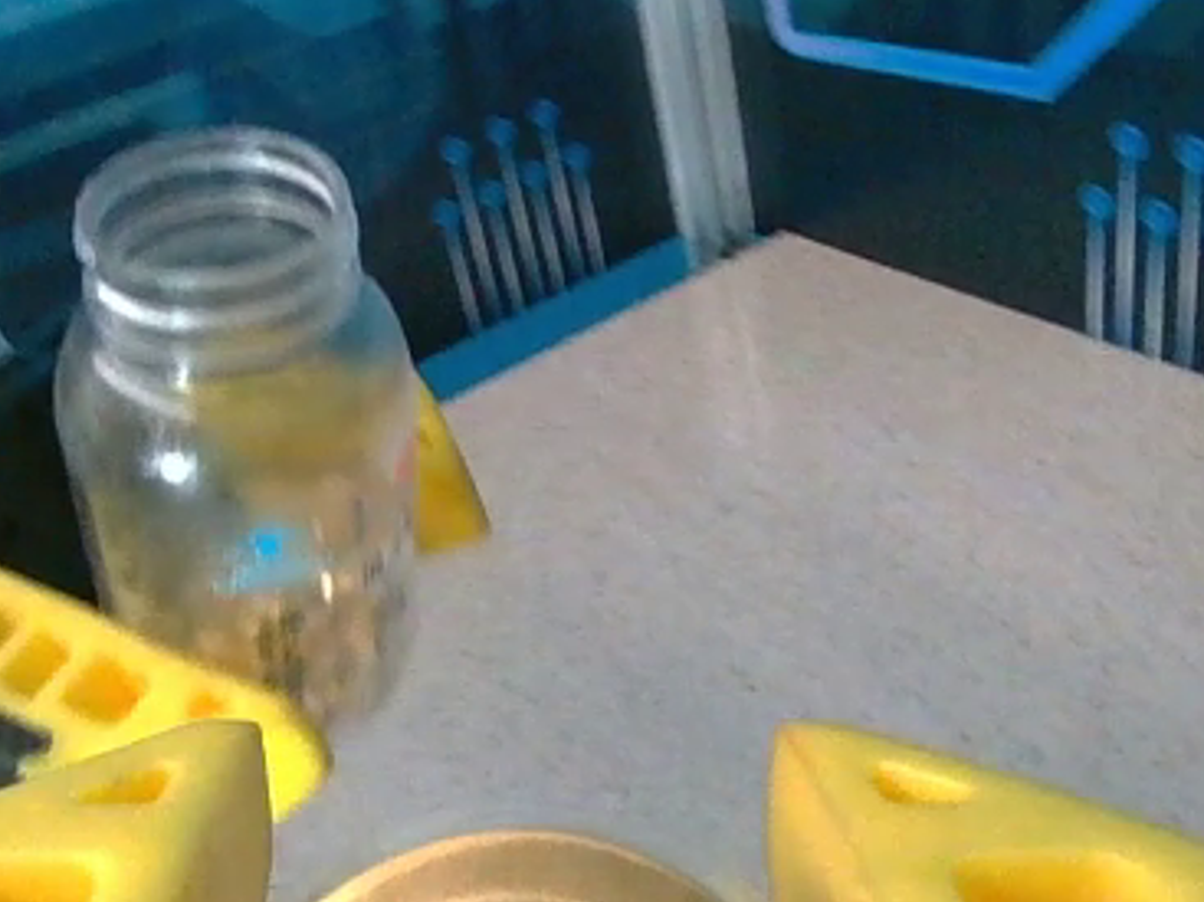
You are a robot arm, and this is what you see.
**Question:** Let me know the length of the bottle at (231,378). Measure in millimetres. Reply in plain English.
**Answer:** The true length of the bottle at (231,378), not its pixel size, is 77 mm.

**Question:** I'm about to grab the bottle at (231,378). How wide is it? Measure in millimetres. Reply in plain English.
**Answer:** A grasp on the bottle at (231,378) requires a jaw opening of about 49 mm.

**Question:** Depth reading at the bottle at (231,378)? Measure in millimetres. Reply in plain English.
**Answer:** The distance from the camera to the bottle at (231,378) is 163 mm.

**Question:** Camera-to-blue strip at (647,273) range? Measure in millimetres. Reply in plain English.
**Answer:** The blue strip at (647,273) sits 972 mm from the camera.

